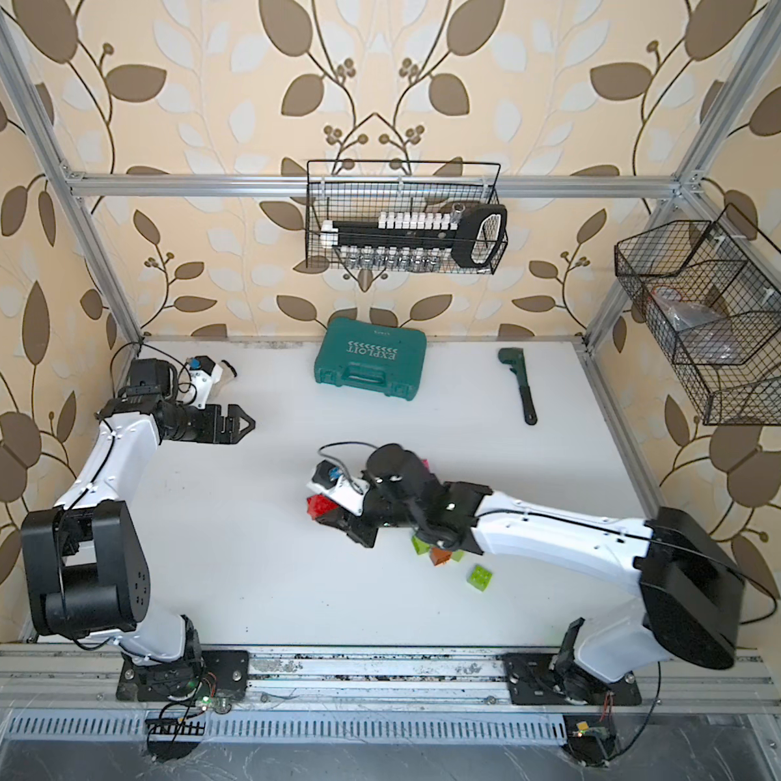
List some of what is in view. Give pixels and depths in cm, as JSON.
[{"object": "green plastic tool case", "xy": [375, 356], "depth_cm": 112.9}]
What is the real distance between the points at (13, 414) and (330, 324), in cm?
70.4
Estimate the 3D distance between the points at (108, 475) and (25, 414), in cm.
46.9
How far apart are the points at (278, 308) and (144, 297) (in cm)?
32.6
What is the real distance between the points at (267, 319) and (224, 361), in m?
0.155
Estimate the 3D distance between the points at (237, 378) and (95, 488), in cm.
67.4
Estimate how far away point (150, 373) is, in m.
0.709
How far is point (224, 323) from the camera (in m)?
1.246
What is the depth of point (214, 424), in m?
0.782
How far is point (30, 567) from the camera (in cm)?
44.3
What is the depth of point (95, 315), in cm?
109.8
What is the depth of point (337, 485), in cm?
67.4
